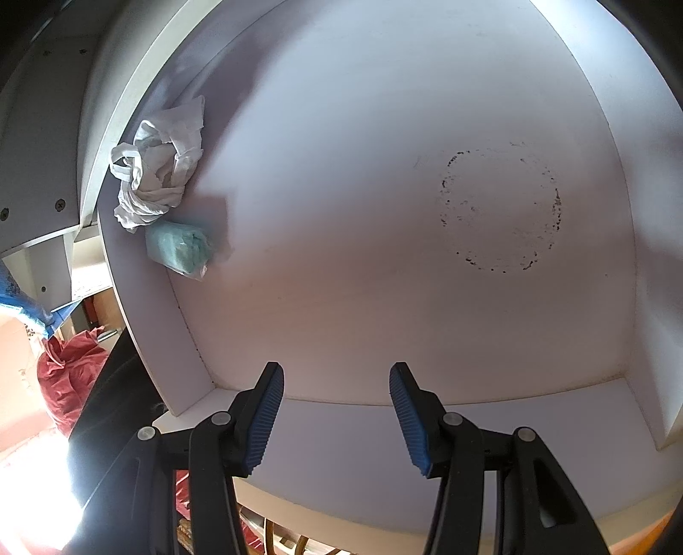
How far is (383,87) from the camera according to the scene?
0.545 feet

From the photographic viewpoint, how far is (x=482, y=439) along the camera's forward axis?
63 millimetres

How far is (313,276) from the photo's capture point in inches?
10.32

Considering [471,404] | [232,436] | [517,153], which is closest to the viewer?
[232,436]

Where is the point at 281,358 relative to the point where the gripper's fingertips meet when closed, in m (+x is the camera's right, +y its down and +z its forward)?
(-0.071, 0.043, 0.199)

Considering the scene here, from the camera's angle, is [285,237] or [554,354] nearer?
[554,354]

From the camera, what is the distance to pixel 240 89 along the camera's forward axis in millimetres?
222

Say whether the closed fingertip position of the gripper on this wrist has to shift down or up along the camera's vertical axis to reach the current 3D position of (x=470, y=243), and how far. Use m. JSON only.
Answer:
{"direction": "up", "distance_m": 0.077}

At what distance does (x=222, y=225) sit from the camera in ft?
0.98

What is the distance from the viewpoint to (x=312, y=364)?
0.30 metres

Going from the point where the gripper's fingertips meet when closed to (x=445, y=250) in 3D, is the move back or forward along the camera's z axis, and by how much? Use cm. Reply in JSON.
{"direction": "forward", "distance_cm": 6.6}

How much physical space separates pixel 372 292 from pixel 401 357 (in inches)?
2.78

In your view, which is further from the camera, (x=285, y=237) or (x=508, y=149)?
(x=285, y=237)

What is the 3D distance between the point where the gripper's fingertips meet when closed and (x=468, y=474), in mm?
87

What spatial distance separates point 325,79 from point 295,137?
66mm

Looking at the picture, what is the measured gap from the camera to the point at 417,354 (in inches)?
9.32

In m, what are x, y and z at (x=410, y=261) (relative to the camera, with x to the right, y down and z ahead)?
(0.062, -0.029, 0.212)

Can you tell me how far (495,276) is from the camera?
182 millimetres

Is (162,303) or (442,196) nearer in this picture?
(442,196)

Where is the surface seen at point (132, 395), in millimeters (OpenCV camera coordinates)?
(-523, 256, 489)

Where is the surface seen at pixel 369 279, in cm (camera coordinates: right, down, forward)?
(3.0, -1.5, 23.5)

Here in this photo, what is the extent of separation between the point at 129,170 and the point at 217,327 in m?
0.27

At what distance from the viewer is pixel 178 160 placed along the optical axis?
24.4 centimetres

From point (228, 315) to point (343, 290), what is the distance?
0.19 metres

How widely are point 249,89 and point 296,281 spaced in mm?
232

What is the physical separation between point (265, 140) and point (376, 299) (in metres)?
0.20

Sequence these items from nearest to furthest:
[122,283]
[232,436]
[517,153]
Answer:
[232,436] < [517,153] < [122,283]
